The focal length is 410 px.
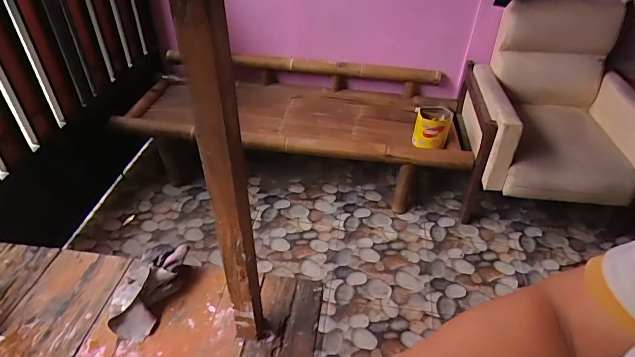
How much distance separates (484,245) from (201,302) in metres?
1.473

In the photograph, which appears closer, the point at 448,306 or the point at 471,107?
the point at 448,306

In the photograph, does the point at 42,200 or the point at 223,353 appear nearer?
the point at 223,353

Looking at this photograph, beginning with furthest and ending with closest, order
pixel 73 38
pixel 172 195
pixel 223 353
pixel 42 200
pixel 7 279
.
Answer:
pixel 172 195, pixel 73 38, pixel 42 200, pixel 7 279, pixel 223 353

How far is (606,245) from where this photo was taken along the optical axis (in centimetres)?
185.3

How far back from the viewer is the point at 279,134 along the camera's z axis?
1.978 meters

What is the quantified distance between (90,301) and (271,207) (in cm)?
130.5

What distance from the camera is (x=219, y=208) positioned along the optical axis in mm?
524

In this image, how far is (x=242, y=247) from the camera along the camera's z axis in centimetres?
56.9

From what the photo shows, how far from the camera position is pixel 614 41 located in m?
1.963

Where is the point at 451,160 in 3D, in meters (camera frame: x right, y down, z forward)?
(0.598, -0.082, 1.840)

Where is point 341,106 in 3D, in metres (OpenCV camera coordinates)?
(0.128, -0.382, 2.197)

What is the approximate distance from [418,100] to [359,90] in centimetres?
33.7

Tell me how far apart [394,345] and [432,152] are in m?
0.806

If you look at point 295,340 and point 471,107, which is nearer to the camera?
point 295,340

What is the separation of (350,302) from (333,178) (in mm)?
818

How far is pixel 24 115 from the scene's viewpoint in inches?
60.26

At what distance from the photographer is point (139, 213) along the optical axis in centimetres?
201.2

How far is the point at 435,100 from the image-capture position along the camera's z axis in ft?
7.312

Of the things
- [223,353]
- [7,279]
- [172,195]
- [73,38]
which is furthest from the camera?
[172,195]

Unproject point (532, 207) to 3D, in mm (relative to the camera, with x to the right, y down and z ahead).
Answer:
(1048, 140, 2010)

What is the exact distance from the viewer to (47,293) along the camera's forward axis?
796 mm

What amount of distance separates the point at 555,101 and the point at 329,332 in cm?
149.0
